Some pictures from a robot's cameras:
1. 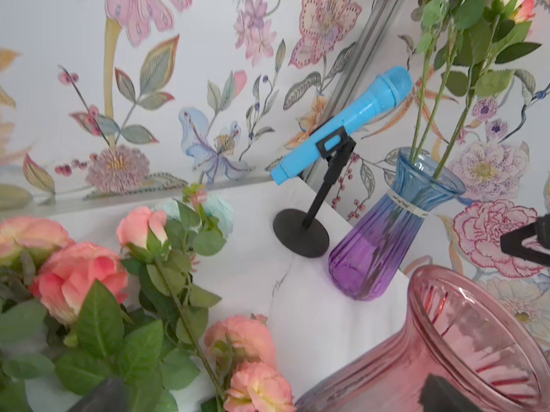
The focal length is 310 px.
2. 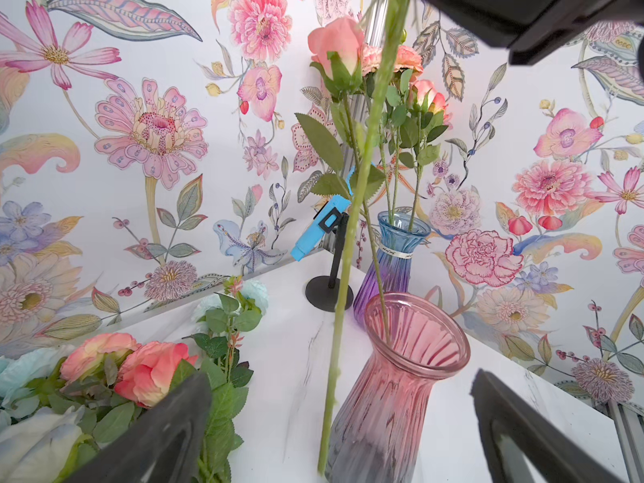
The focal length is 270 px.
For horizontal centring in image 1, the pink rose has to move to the right.
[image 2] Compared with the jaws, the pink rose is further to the left in the image.
